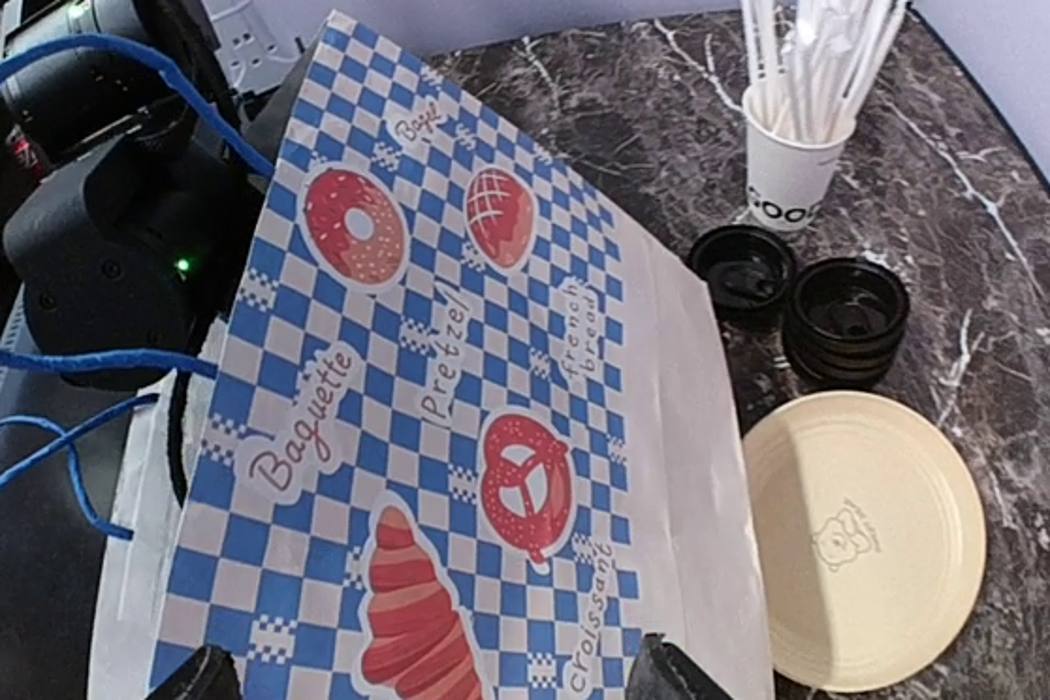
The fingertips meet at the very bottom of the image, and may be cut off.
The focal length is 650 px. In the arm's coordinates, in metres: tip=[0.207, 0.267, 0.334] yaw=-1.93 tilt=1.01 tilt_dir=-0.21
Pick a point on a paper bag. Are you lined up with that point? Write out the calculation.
Paper bag: at (362, 475)
Going straight down, the gripper lands at: (562, 697)
Gap right in the image ≈ -0.032 m
Gap up in the image ≈ 0.057 m
Image right, in the arm's axes = (cos(yaw), sin(yaw)) = (cos(-1.93), sin(-1.93)) = (-0.352, -0.936)
Image up, in the arm's axes = (-sin(yaw), cos(yaw)) = (0.936, -0.352)
Move = gap right × image right + gap up × image up = -0.032 × (-0.352, -0.936) + 0.057 × (0.936, -0.352) = (0.065, 0.010) m
Target = tip + move = (0.207, 0.267) + (0.065, 0.010) = (0.272, 0.277) m
Length of the move = √(0.065² + 0.010²) = 0.066 m
Lined up (within 0.02 m)? 0.066 ≥ 0.02, so no
